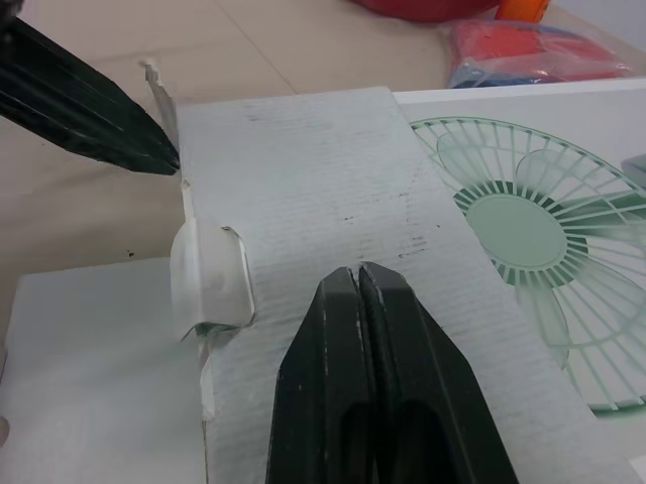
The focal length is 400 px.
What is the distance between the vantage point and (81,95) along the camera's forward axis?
0.128 metres

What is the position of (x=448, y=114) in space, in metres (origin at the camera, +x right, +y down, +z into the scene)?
(0.049, -0.052, 0.157)

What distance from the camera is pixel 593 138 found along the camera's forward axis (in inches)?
6.09

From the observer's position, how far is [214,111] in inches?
5.68

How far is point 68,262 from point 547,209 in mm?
217

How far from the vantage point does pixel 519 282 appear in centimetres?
11.0

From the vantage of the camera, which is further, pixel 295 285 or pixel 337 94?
pixel 337 94

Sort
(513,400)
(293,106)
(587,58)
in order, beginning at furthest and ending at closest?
(587,58) → (293,106) → (513,400)

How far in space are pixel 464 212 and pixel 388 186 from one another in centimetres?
2.6

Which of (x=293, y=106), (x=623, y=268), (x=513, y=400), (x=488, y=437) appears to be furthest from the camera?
(x=293, y=106)

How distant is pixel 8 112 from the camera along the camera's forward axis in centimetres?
11.6

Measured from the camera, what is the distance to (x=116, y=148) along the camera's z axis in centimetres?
13.5

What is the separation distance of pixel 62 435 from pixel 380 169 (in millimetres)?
156

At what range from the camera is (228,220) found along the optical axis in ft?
0.376

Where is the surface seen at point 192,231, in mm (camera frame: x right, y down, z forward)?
(-35, -4, 104)

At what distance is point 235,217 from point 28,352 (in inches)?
5.03

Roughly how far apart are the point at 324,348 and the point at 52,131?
0.115m

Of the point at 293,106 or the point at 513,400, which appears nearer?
the point at 513,400

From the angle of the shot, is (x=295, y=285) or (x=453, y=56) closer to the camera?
(x=295, y=285)

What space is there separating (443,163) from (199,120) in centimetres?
8.9

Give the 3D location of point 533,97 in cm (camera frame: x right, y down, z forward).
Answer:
(9.1, -6.5, 17.1)

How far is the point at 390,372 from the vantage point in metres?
0.063

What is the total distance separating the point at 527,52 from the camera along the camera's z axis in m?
0.318
